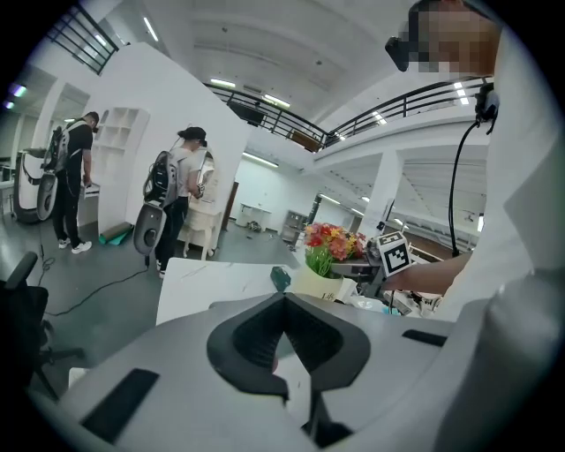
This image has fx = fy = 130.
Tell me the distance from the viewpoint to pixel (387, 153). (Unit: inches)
About 56.7 inches from the camera.
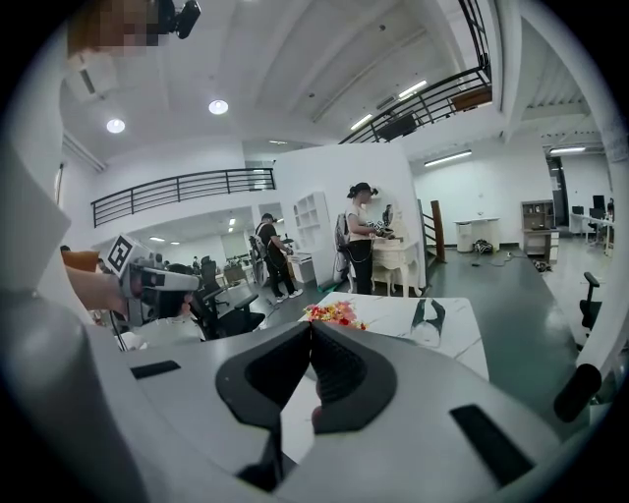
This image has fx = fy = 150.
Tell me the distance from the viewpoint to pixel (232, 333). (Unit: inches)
About 41.9 inches from the camera.
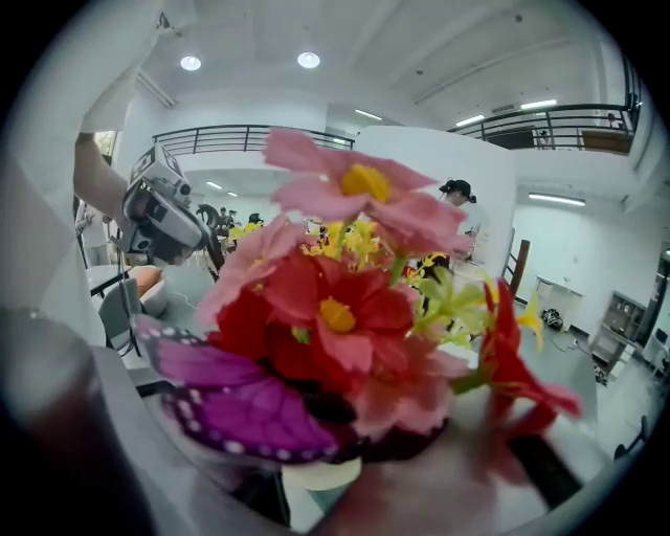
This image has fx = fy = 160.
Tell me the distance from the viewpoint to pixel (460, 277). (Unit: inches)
About 47.9 inches from the camera.
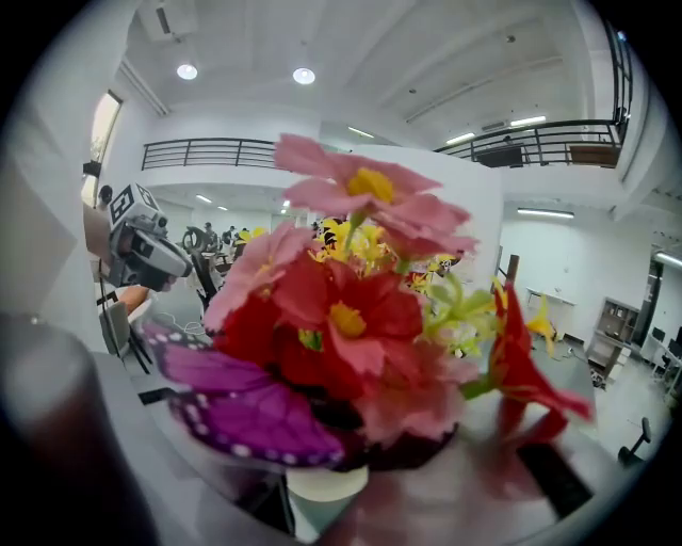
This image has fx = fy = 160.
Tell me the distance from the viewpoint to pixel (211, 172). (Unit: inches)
About 120.6 inches from the camera.
